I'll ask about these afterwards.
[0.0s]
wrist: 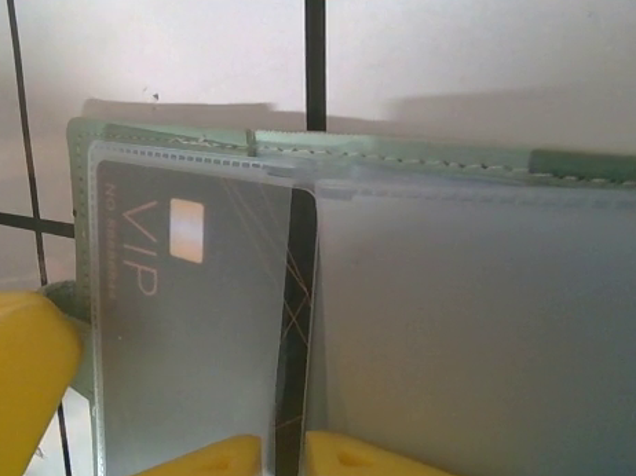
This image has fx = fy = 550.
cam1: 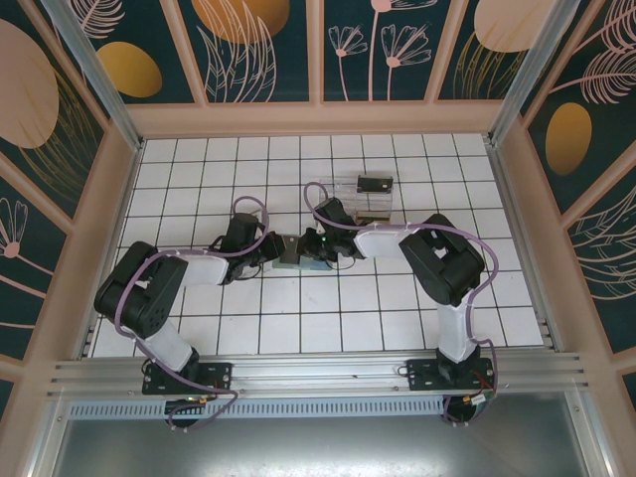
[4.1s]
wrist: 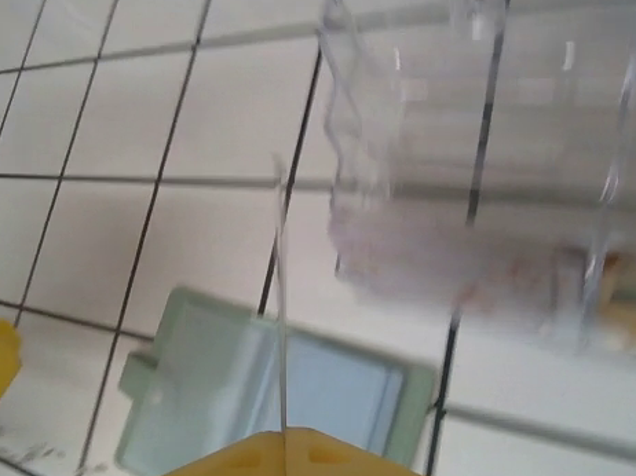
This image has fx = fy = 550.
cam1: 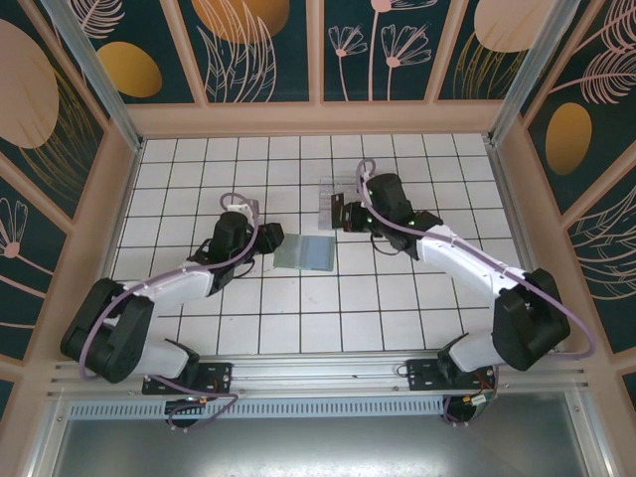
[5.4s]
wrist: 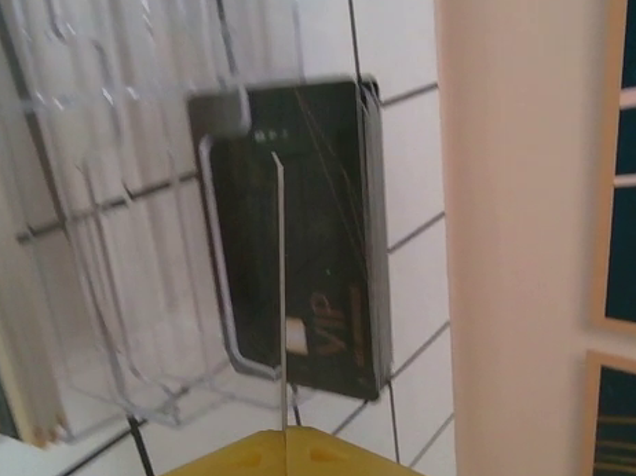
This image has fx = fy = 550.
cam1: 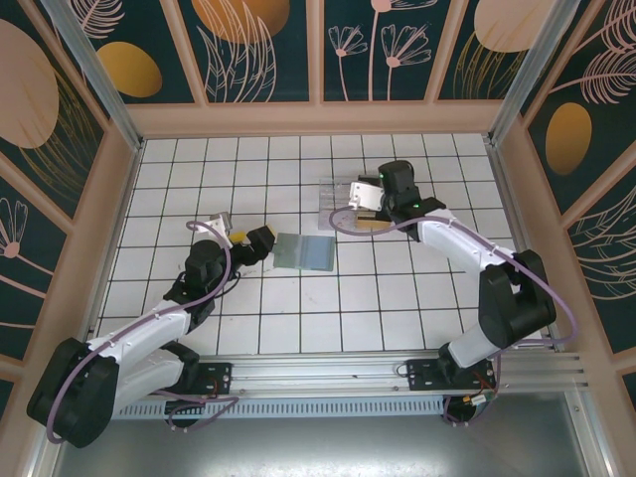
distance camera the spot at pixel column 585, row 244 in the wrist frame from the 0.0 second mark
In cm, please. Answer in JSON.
{"value_cm": 6.6}
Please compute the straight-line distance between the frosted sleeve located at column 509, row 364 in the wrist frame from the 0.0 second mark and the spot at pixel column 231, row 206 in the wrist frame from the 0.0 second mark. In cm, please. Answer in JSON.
{"value_cm": 5.2}
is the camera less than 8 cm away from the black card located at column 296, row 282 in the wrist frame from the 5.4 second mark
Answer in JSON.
{"value": false}
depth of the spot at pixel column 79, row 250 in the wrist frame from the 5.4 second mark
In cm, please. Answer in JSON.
{"value_cm": 20.6}
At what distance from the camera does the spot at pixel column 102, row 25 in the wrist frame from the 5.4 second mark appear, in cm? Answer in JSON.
{"value_cm": 20.4}
